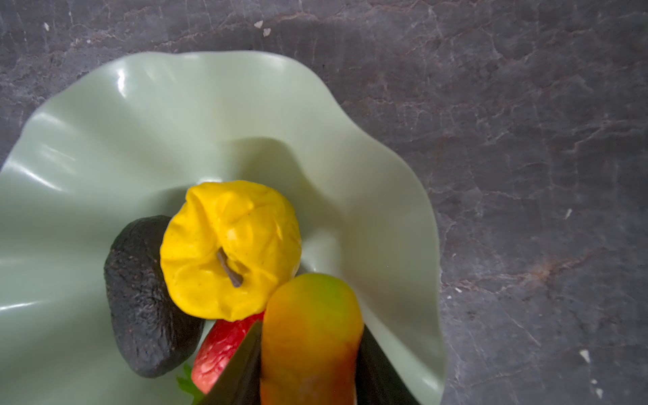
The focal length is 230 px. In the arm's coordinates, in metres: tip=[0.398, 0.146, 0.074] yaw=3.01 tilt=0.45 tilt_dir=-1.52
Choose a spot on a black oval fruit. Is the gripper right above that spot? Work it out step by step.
Black oval fruit: at (158, 333)
Spot straight below the gripper: (317, 332)
Gap right in the picture ≈ -0.090 m
Gap up in the picture ≈ -0.017 m
Picture right, in the arm's axes = (cos(yaw), sin(yaw)) = (cos(3.01), sin(3.01)) = (-0.991, 0.131)
Picture up, in the arm's axes = (-sin(yaw), cos(yaw)) = (-0.131, -0.991)
Move = gap right · picture right + gap up · picture up = -0.090 · (-0.991, 0.131) + (-0.017) · (-0.131, -0.991) = (0.091, 0.005) m
New position = tip + move = (0.398, 0.146) + (0.091, 0.005) = (0.489, 0.151) m
Distance to move = √(0.091² + 0.005²) = 0.091 m
Lined up (within 0.02 m)? 0.091 ≥ 0.02, so no
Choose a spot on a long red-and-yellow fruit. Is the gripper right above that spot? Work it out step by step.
Long red-and-yellow fruit: at (314, 325)
Spot straight below the gripper: (317, 332)
Gap right in the picture ≈ 0.000 m
Gap up in the picture ≈ 0.014 m
Picture right, in the arm's axes = (cos(yaw), sin(yaw)) = (cos(3.01), sin(3.01)) = (-0.991, 0.131)
Picture up, in the arm's axes = (-sin(yaw), cos(yaw)) = (-0.131, -0.991)
Move = gap right · picture right + gap up · picture up = 0.000 · (-0.991, 0.131) + 0.014 · (-0.131, -0.991) = (-0.002, -0.014) m
New position = tip + move = (0.398, 0.146) + (-0.002, -0.014) = (0.396, 0.132) m
Distance to move = √((-0.002)² + (-0.014)²) = 0.014 m
Lined up (within 0.02 m)? 0.014 < 0.02, so yes
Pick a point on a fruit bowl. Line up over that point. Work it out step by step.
Fruit bowl: at (163, 123)
Spot straight below the gripper: (317, 332)
Gap right in the picture ≈ -0.082 m
Gap up in the picture ≈ 0.088 m
Picture right, in the arm's axes = (cos(yaw), sin(yaw)) = (cos(3.01), sin(3.01)) = (-0.991, 0.131)
Picture up, in the arm's axes = (-sin(yaw), cos(yaw)) = (-0.131, -0.991)
Move = gap right · picture right + gap up · picture up = -0.082 · (-0.991, 0.131) + 0.088 · (-0.131, -0.991) = (0.070, -0.098) m
New position = tip + move = (0.398, 0.146) + (0.070, -0.098) = (0.468, 0.048) m
Distance to move = √(0.070² + (-0.098)²) = 0.120 m
Lined up before moving (within 0.02 m)? 0.120 ≥ 0.02, so no
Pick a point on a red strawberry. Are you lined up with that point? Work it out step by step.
Red strawberry: at (223, 339)
Spot straight below the gripper: (317, 332)
Gap right in the picture ≈ -0.054 m
Gap up in the picture ≈ -0.020 m
Picture right, in the arm's axes = (cos(yaw), sin(yaw)) = (cos(3.01), sin(3.01)) = (-0.991, 0.131)
Picture up, in the arm's axes = (-sin(yaw), cos(yaw)) = (-0.131, -0.991)
Move = gap right · picture right + gap up · picture up = -0.054 · (-0.991, 0.131) + (-0.020) · (-0.131, -0.991) = (0.056, 0.013) m
New position = tip + move = (0.398, 0.146) + (0.056, 0.013) = (0.454, 0.159) m
Distance to move = √(0.056² + 0.013²) = 0.057 m
Lined up (within 0.02 m)? 0.057 ≥ 0.02, so no
